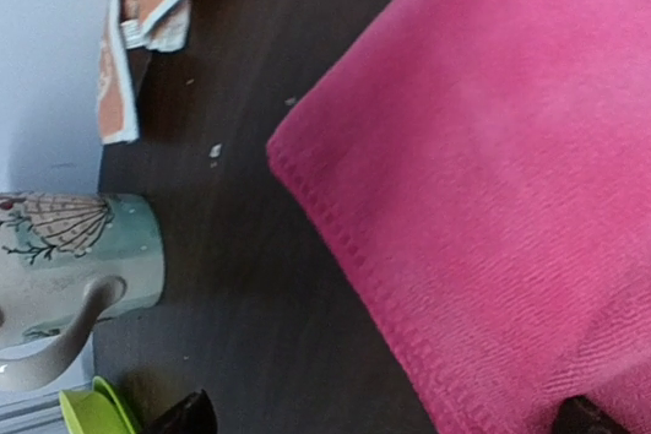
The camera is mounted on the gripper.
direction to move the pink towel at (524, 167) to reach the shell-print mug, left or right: left
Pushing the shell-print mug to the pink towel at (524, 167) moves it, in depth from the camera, closer
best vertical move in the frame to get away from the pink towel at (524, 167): down
